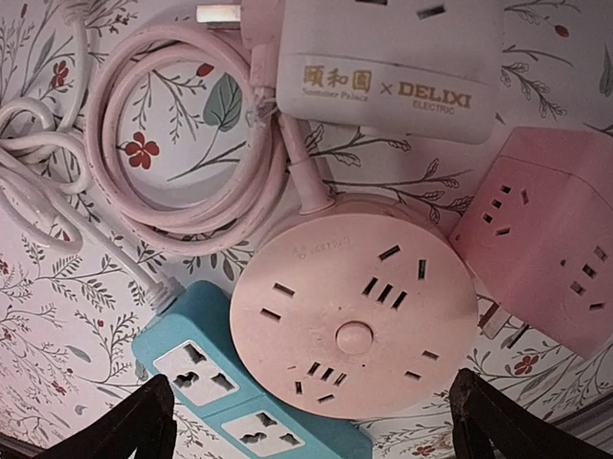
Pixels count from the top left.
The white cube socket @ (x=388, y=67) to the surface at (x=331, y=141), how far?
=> 6.3 cm
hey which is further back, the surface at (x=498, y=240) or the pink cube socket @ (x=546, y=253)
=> the surface at (x=498, y=240)
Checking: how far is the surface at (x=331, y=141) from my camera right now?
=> 12.8 cm
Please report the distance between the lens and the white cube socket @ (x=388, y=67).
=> 6.5 cm
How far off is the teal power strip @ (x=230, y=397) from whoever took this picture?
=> 13.9 cm
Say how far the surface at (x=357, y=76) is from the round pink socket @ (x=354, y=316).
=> 8.4 cm
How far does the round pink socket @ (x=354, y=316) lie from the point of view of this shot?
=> 11.8 cm
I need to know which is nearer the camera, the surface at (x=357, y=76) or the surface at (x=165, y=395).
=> the surface at (x=357, y=76)
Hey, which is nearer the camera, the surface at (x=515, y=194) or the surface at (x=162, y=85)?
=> the surface at (x=515, y=194)
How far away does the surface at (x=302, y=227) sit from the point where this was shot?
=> 11.1 cm
